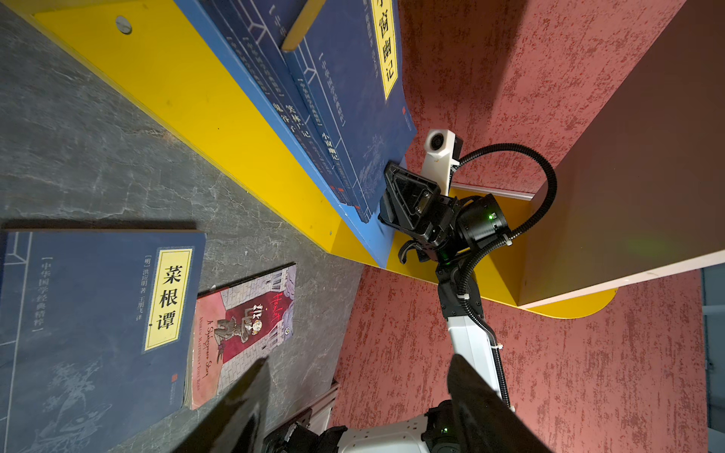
If someone wrongly assumed the navy book near column 98, row 321 and the pink-and-red book near column 242, row 329 were equally far from the camera, would they overestimate or underestimate how big the pink-and-red book near column 242, row 329 is compared with the navy book near column 98, row 321?
Underestimate.
To widen the gap between the navy book near column 98, row 321 and the pink-and-red book near column 242, row 329 by nudging only the pink-and-red book near column 242, row 329, which side of the pink-and-red book near column 242, row 329 do you touch, right or left, in the camera's view?
Left.
If this photo were mirrored left-to-right, would the pink-and-red book near column 242, row 329 appear on the right or left of the navy book near column 98, row 321?
Left.
